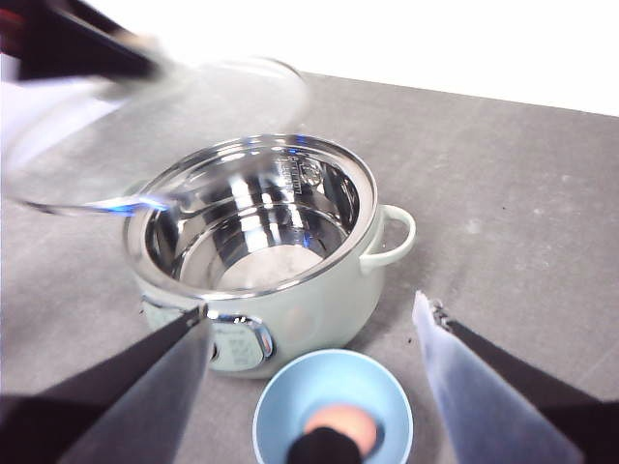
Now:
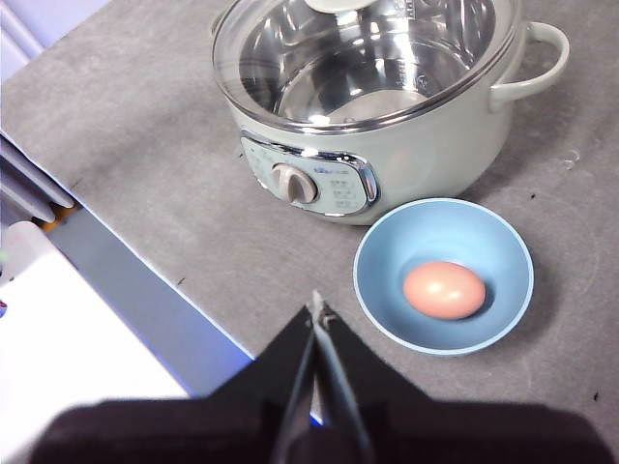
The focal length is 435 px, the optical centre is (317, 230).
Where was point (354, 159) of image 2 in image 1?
[250, 321]
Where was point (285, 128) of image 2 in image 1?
[186, 295]
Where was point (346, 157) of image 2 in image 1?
[243, 318]
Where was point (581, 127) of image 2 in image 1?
[441, 279]
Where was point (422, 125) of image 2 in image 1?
[310, 288]
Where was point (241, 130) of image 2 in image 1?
[142, 294]
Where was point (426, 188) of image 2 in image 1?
[316, 341]
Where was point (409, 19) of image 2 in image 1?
[296, 193]
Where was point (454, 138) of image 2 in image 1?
[335, 298]
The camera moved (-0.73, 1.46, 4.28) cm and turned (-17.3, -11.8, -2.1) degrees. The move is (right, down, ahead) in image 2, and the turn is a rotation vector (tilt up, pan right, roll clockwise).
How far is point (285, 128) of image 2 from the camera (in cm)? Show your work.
Same point in image 1: (186, 295)
Lens distortion: small
Corrected for the turn = (186, 295) rotated by (17.3, 11.8, 2.1) degrees = (280, 159)
Disparity in y = 159 - 128 = 31 px
Pixels from centre = 159 - 230 = -71 px
Depth = (focal length * move down - pixels from centre * move ahead) / disparity = (435 * 1.46 - (-71) * 4.28) / 31 = (635.1 - (-303.88)) / 31 = 938.98 / 31 = 30.3 cm
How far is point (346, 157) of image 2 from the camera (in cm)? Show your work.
Same point in image 1: (243, 318)
Lens distortion: small
Corrected for the turn = (243, 318) rotated by (17.3, 11.8, 2.1) degrees = (334, 184)
Disparity in y = 184 - 157 = 27 px
Pixels from centre = 184 - 230 = -46 px
Depth = (focal length * move down - pixels from centre * move ahead) / disparity = (435 * 1.46 - (-46) * 4.28) / 27 = (635.1 - (-196.88)) / 27 = 831.98 / 27 = 30.8 cm
